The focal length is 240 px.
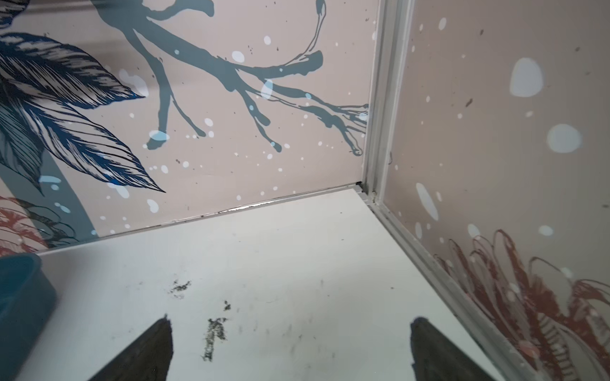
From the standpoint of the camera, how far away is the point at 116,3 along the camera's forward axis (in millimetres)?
307

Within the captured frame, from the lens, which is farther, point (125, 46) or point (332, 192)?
point (332, 192)

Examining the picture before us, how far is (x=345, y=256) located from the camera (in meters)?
0.368

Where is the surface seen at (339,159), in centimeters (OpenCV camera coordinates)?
(7.1, -6.2, 51.8)

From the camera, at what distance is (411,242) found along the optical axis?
447mm

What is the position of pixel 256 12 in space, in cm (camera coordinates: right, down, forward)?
(-7.3, -25.0, 35.7)

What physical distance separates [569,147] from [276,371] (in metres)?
0.332

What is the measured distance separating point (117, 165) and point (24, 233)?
8.27 inches

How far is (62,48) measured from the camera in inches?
12.32

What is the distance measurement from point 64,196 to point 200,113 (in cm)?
27.9

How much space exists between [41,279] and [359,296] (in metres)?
0.388

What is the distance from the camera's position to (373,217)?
434mm

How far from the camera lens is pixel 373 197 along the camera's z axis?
0.544 metres

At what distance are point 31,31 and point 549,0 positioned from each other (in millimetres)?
571

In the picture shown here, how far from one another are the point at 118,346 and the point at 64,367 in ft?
0.169

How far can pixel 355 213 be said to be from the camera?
0.446m

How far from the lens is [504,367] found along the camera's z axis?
11.33 inches

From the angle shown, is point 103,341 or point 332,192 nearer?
point 103,341

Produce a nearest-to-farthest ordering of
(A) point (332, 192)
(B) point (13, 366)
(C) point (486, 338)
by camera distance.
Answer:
(B) point (13, 366)
(C) point (486, 338)
(A) point (332, 192)

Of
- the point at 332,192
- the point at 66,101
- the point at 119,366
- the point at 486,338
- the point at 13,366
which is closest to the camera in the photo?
the point at 119,366

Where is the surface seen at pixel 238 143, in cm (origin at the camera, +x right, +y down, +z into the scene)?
(-12.6, -8.2, 44.7)

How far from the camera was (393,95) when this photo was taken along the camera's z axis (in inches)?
17.14

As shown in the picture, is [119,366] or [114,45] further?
[114,45]
